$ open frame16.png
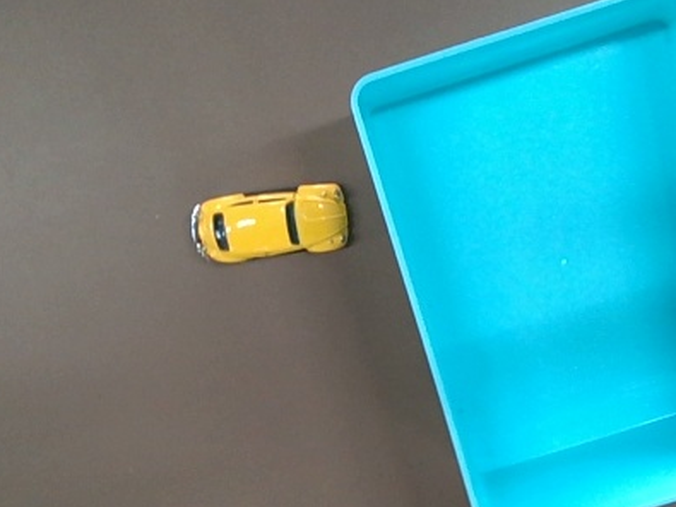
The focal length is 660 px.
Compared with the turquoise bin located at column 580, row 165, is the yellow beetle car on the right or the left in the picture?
left
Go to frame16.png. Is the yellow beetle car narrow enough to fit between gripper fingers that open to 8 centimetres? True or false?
true
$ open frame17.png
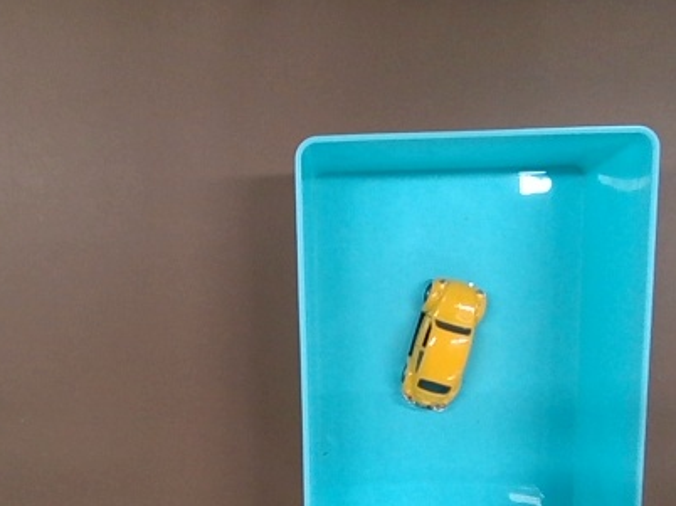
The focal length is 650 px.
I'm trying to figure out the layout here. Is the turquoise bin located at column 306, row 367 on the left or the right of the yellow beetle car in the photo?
left
